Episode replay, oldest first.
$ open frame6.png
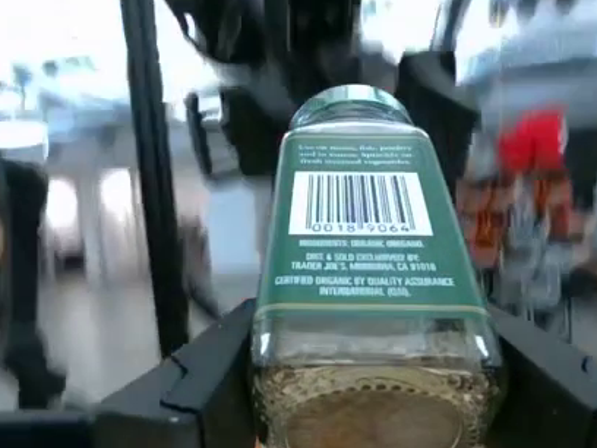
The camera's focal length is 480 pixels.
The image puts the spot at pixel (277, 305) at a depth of 8.5 centimeters.
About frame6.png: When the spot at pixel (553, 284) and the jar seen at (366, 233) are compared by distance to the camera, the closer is the jar seen at (366, 233).
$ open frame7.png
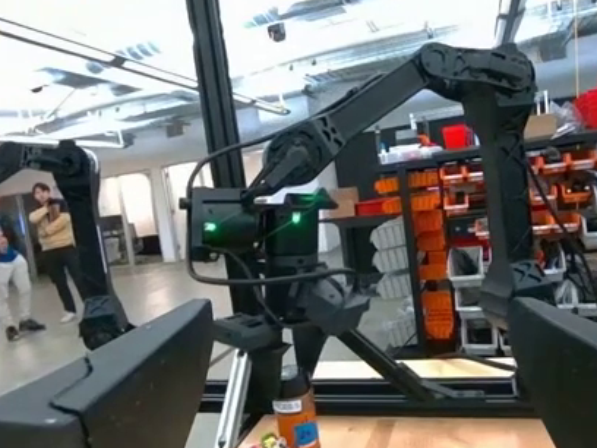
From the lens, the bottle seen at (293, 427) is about 51.1 centimeters away.
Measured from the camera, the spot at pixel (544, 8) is 414.2 centimeters away.
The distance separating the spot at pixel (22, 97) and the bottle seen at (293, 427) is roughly 545.2 centimeters.
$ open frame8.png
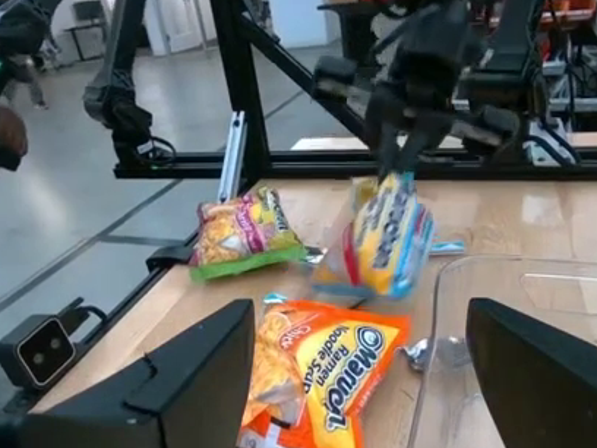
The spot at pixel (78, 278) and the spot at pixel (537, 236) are 222.8 centimeters apart.
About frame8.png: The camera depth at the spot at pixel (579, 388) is 6.5 centimeters.
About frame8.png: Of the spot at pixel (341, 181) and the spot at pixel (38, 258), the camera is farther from the spot at pixel (38, 258).
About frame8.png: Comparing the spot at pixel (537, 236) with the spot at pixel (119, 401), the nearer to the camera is the spot at pixel (119, 401).
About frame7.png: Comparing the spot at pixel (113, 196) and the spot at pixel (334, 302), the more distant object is the spot at pixel (113, 196).
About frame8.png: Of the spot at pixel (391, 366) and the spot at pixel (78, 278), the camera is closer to the spot at pixel (391, 366).
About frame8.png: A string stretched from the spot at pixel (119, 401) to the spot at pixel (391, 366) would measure 32.7 centimeters.
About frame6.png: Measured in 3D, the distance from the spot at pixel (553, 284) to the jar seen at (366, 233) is 223.4 centimeters.
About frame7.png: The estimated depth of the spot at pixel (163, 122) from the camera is 518.7 centimeters.
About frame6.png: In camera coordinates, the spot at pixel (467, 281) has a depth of 8.8 centimeters.
